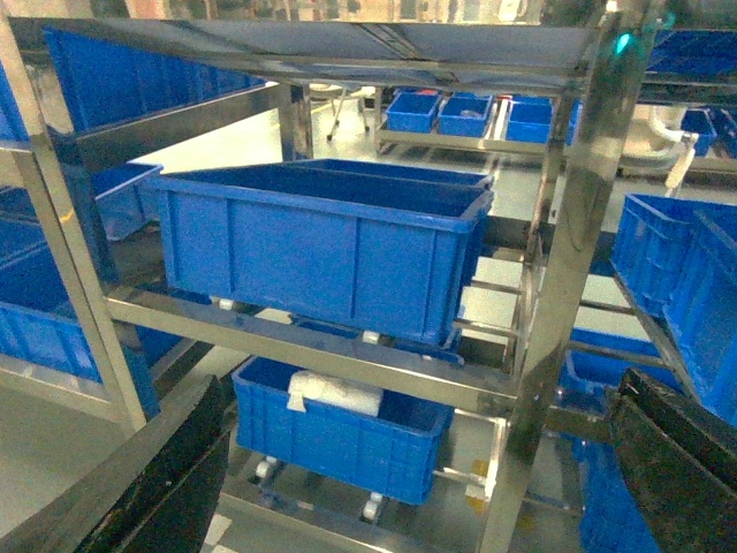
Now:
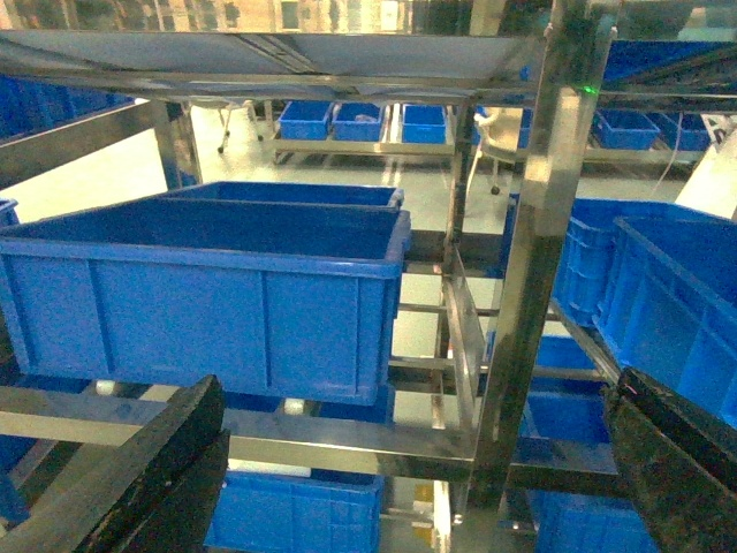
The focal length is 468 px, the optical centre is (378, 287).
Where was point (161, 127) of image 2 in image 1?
[285, 107]
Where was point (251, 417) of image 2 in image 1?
[335, 340]
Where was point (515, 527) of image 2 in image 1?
[566, 507]
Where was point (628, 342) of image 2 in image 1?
[690, 331]
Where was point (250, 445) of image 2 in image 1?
[331, 361]
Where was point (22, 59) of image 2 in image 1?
[198, 43]
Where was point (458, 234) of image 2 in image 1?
[543, 225]
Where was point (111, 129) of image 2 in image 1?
[245, 106]
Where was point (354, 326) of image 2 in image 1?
[427, 272]
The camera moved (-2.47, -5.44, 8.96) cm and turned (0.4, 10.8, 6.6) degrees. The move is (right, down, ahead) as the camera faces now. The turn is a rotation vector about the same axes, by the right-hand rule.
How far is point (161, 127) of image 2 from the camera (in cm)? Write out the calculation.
Match in image 1: (285, 107)
Lens distortion: small
Without the rotation = (285, 107) rotated by (-0.4, -10.8, -6.6) degrees = (167, 117)
Parallax in y = 117 - 127 = -10 px
Pixels from centre = 117 - 287 = -170 px
Depth = (focal length · move down - pixels from centre · move ahead) / parallax = (468 · (-5.44) - (-170) · 8.96) / (-10) = (-2545.92 - (-1523.2)) / (-10) = -1022.72 / (-10) = 102.3 cm
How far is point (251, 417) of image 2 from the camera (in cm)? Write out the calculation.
Match in image 1: (335, 340)
Lens distortion: small
Without the rotation = (335, 340) rotated by (-0.4, -10.8, -6.6) degrees = (250, 355)
Parallax in y = 355 - 417 = -62 px
Pixels from centre = 355 - 287 = 68 px
Depth = (focal length · move down - pixels from centre · move ahead) / parallax = (468 · (-5.44) - 68 · 8.96) / (-62) = (-2545.92 - 609.28) / (-62) = -3155.2 / (-62) = 50.9 cm
